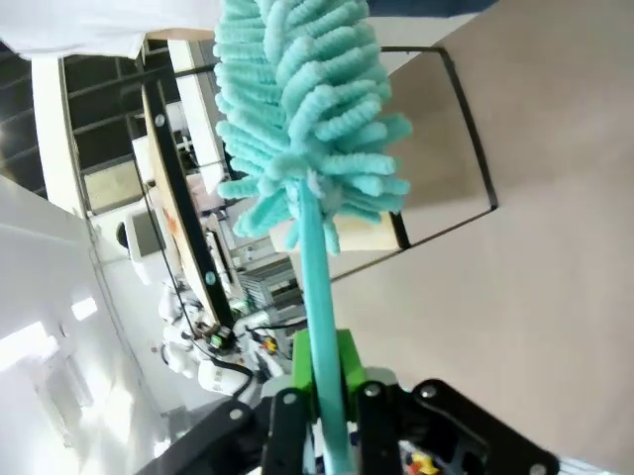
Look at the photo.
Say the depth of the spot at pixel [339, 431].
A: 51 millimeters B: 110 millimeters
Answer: B
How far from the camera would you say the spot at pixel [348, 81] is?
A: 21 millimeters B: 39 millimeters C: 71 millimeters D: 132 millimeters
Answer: D
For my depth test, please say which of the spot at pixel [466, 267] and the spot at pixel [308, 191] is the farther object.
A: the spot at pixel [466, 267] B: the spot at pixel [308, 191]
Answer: A
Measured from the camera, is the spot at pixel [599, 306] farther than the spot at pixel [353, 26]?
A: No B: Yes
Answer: B
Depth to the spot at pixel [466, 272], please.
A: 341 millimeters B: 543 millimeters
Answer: B
